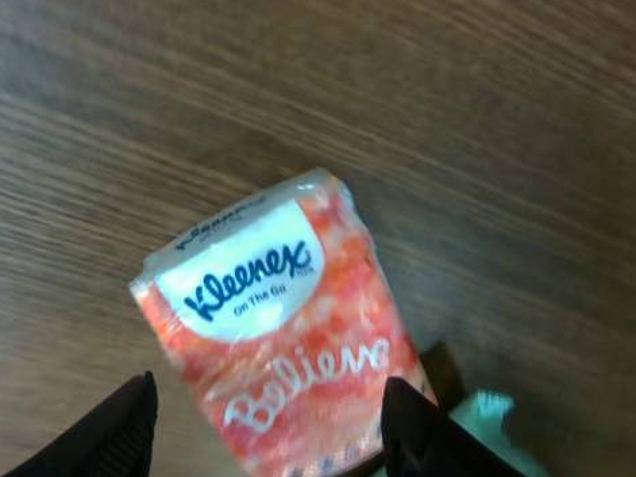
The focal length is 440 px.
Q: Which has the lower depth value, pixel x=547, y=358 or pixel x=188, y=364?
A: Pixel x=188, y=364.
Q: Quick one: depth of pixel x=195, y=333?
A: 0.099m.
Q: Which is the more distant of pixel x=192, y=64 and pixel x=492, y=129?
A: Pixel x=492, y=129.
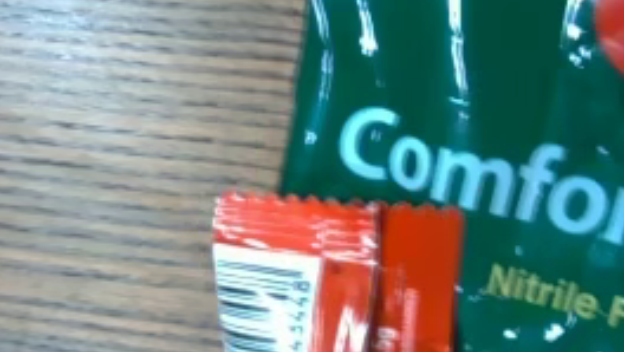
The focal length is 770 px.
Q: Which has the lower depth value, pixel x=355, y=327 or pixel x=145, y=67?
A: Pixel x=355, y=327.
Q: Quick one: depth of pixel x=112, y=41?
A: 0.121m.
Q: Which is the more distant of pixel x=563, y=192 and pixel x=251, y=102?
A: Pixel x=251, y=102.
